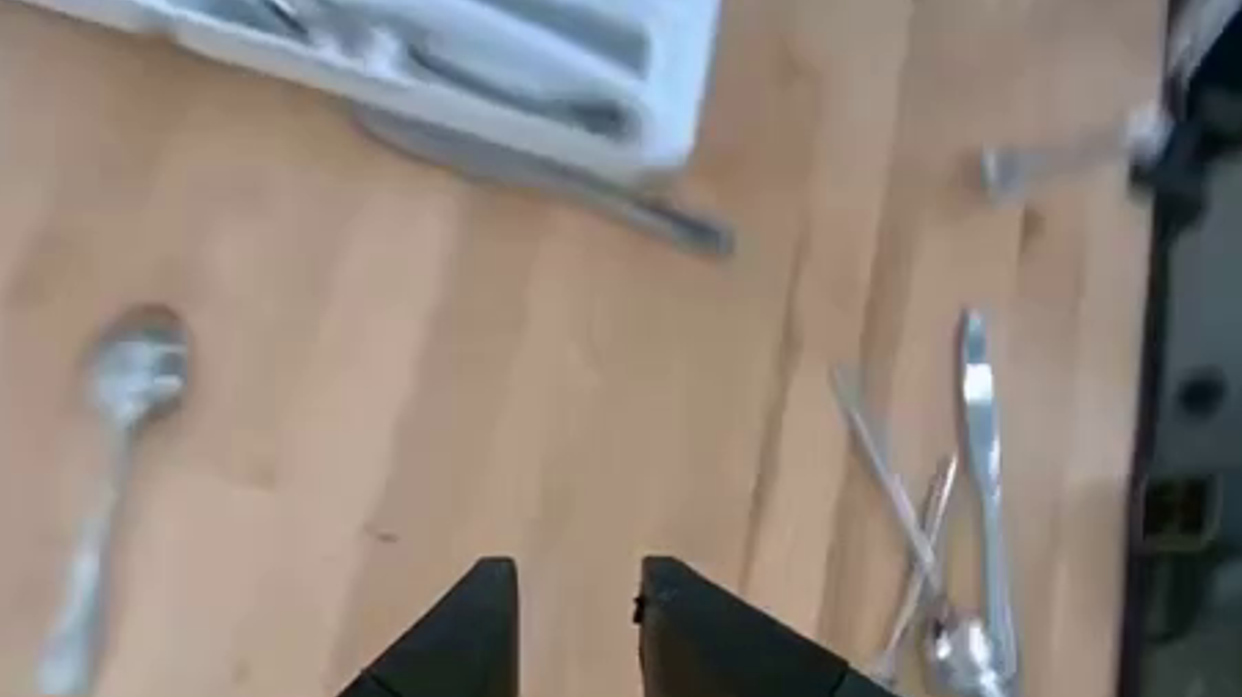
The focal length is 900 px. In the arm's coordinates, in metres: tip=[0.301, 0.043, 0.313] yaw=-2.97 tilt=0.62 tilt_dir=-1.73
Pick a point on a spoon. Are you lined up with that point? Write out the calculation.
Spoon: at (139, 359)
Where the gripper would land if lowered vertically: (373, 648)
Gap right in the picture ≈ -0.112 m
Gap up in the picture ≈ 0.128 m
Picture right, in the arm's axes = (cos(yaw), sin(yaw)) = (cos(-2.97), sin(-2.97)) = (-0.985, -0.171)
Picture up, in the arm's axes = (-sin(yaw), cos(yaw)) = (0.171, -0.985)
Move = gap right · picture right + gap up · picture up = -0.112 · (-0.985, -0.171) + 0.128 · (0.171, -0.985) = (0.132, -0.107) m
Target = tip + move = (0.301, 0.043) + (0.132, -0.107) = (0.433, -0.064) m
Length of the move = √(0.132² + (-0.107)²) = 0.170 m
Lined up (within 0.02 m)? 0.170 ≥ 0.02, so no
